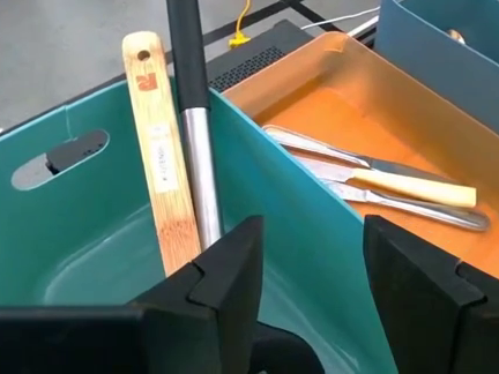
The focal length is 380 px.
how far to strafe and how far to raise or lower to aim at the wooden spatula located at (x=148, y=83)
That's 8.9 centimeters to the left and 2.8 centimeters up.
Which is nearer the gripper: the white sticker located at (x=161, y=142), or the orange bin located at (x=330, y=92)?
The white sticker is the nearer one.
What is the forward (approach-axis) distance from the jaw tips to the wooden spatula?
Around 12.7 centimeters forward.
